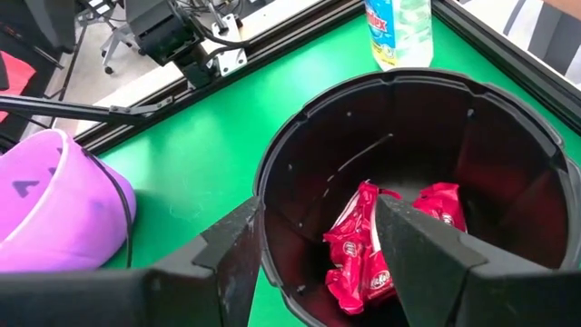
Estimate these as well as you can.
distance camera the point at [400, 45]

31.3 cm.

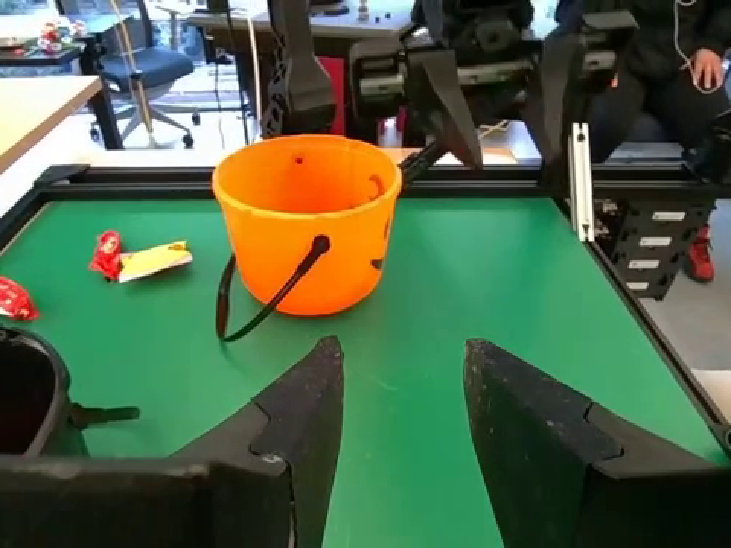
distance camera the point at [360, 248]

44.5 cm.

